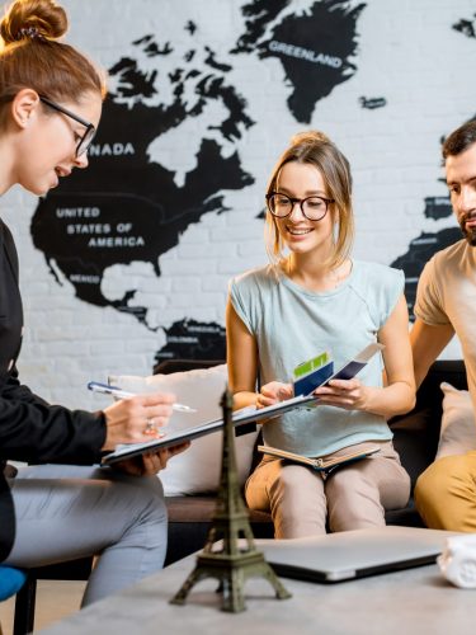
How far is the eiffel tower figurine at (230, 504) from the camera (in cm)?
115.0
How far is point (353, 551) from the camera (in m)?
1.37
